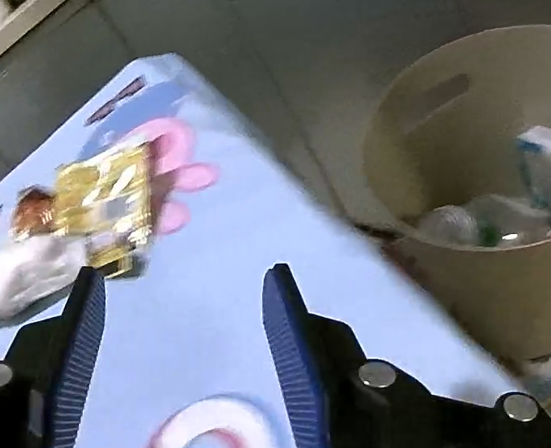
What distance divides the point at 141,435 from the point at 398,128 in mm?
281

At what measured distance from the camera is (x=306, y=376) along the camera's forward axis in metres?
0.086

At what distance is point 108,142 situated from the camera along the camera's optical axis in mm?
457

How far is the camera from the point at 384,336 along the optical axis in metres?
0.216

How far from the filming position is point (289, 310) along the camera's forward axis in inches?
4.10

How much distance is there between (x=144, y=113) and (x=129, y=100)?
47 mm

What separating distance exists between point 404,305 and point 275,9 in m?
0.581

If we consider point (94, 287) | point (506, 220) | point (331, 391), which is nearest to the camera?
point (331, 391)

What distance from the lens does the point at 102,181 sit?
360 millimetres

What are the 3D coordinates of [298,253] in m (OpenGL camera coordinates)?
(0.012, -0.016, -0.268)

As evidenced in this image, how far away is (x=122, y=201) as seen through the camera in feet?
1.142

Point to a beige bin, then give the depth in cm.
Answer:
(513, 279), 25.6 cm

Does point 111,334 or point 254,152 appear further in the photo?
point 254,152

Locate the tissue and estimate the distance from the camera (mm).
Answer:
[22, 271], 328 mm

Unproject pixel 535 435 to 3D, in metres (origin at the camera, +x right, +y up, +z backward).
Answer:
(0.045, -0.036, -0.071)

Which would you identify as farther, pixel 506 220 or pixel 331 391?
pixel 506 220

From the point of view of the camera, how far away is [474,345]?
197 mm

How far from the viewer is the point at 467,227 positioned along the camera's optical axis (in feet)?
0.995

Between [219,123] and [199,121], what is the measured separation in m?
0.025
